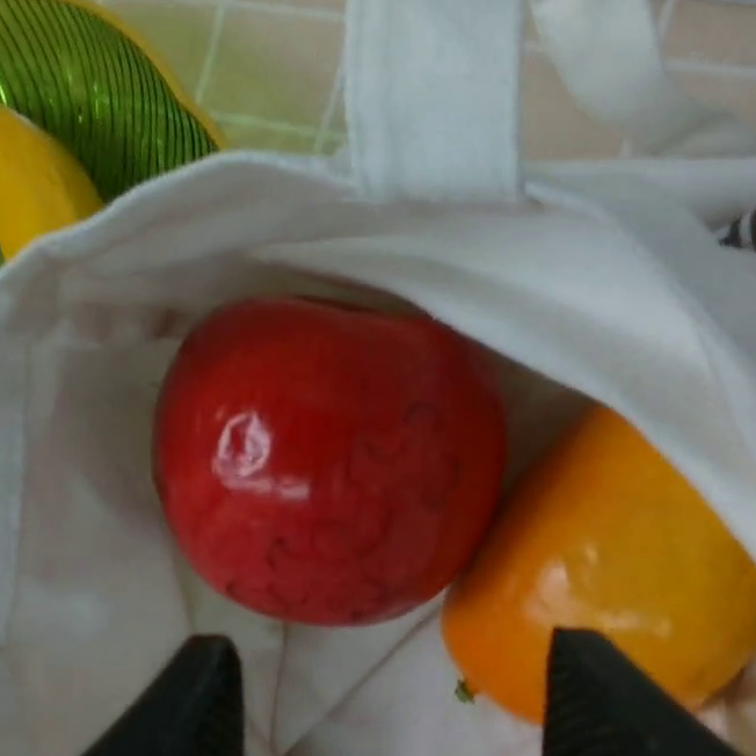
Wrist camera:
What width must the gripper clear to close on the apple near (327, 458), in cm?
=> Maybe 7.2 cm.
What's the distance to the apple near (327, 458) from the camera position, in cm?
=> I'd say 19.5 cm.
